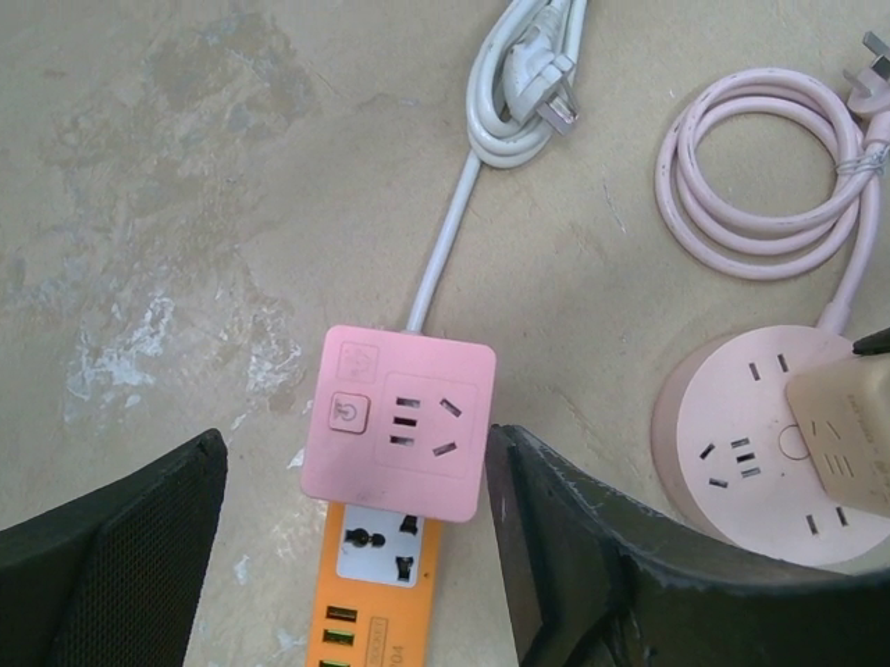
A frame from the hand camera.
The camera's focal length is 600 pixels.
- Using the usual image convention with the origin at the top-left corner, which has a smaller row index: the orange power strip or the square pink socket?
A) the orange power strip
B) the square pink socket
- B) the square pink socket
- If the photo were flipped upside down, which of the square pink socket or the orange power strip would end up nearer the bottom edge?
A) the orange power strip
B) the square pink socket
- B) the square pink socket
